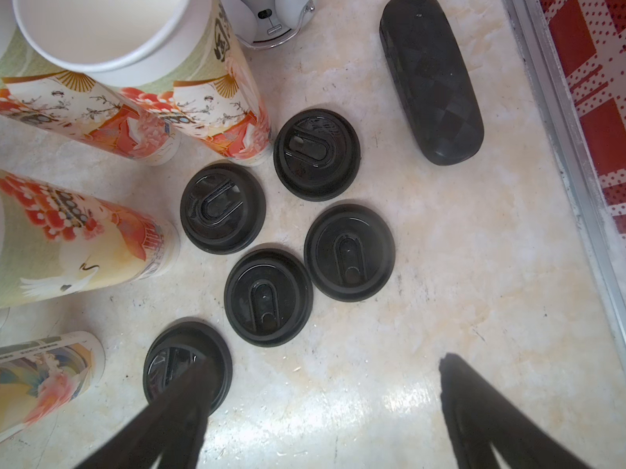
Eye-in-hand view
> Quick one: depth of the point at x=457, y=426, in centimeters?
The point at x=457, y=426 sits about 8.4 centimeters away.
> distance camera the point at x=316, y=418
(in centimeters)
The point at x=316, y=418 sits about 25.8 centimeters away.
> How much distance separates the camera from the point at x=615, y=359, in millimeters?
228 millimeters from the camera.
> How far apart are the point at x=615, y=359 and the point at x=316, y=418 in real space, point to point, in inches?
Roughly 11.0 inches.
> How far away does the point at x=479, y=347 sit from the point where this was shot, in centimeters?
Looks like 24.4 centimeters.
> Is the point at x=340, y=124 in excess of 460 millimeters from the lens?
no
